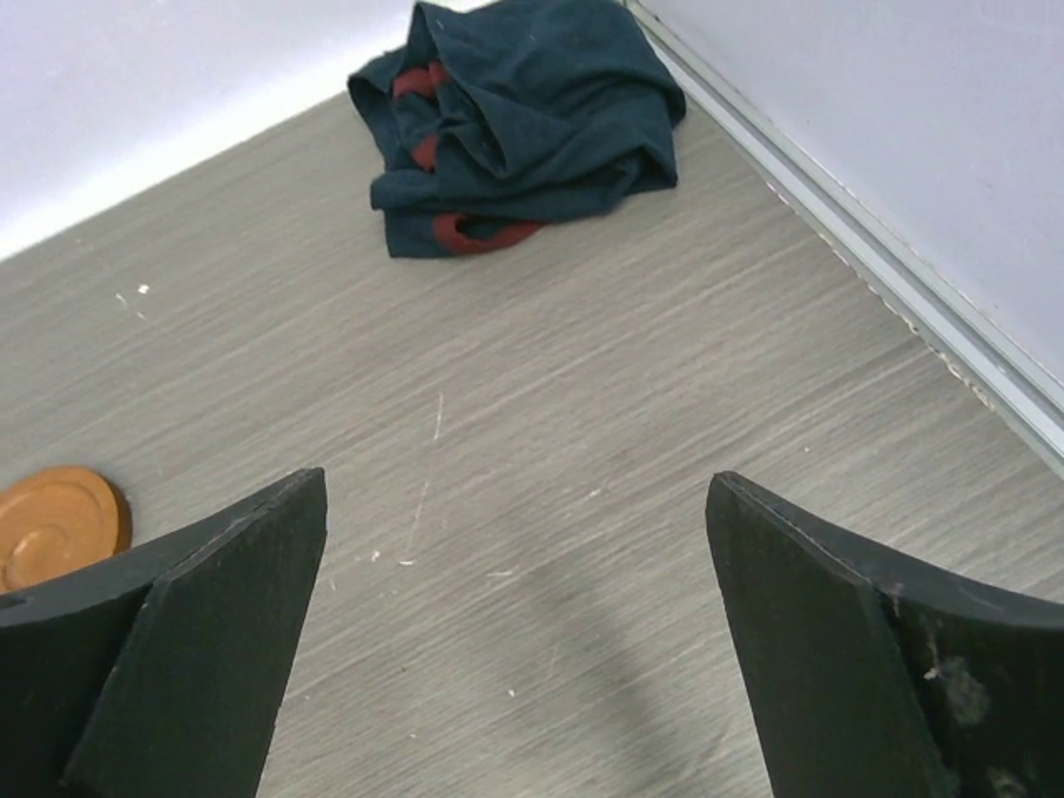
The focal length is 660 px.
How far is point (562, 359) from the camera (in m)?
0.361
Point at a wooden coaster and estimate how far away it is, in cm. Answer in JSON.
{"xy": [64, 519], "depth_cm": 37.0}
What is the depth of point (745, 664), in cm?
12.4
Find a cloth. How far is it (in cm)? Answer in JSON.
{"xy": [519, 115], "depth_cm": 35.8}
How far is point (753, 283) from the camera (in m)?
0.360
